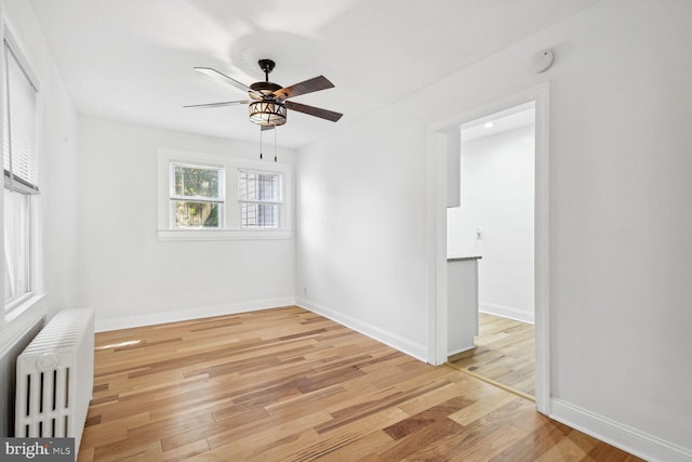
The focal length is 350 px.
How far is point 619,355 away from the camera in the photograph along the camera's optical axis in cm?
202

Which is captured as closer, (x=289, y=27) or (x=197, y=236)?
(x=289, y=27)

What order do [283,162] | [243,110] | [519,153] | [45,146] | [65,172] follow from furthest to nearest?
[283,162] > [519,153] > [243,110] > [65,172] > [45,146]

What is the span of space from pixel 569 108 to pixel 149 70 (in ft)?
10.4

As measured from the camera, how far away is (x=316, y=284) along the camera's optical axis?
5.14 m

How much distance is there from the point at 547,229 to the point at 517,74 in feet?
3.75

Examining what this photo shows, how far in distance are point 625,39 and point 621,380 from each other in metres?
1.94

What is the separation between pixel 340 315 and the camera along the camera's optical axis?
180 inches

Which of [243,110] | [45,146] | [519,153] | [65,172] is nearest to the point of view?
[45,146]

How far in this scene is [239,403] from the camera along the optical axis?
99.3 inches

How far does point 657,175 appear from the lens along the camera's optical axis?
6.11 feet

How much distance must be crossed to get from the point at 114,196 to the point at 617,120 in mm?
4977

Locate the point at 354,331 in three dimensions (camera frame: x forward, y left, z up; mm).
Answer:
(4211, -98, -1213)

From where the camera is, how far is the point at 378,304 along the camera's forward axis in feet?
12.8

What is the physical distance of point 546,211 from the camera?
2.33 metres

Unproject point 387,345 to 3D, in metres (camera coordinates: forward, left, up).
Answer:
(3.71, -0.44, -1.22)

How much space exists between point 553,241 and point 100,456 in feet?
9.78

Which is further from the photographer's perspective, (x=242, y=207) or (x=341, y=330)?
(x=242, y=207)

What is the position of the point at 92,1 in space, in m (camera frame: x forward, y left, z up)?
(2.04, 1.49, 1.34)

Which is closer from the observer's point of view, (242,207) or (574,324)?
(574,324)

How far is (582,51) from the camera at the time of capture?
2.15 metres

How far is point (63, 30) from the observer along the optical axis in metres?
2.34

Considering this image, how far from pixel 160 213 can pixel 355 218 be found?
2.55m
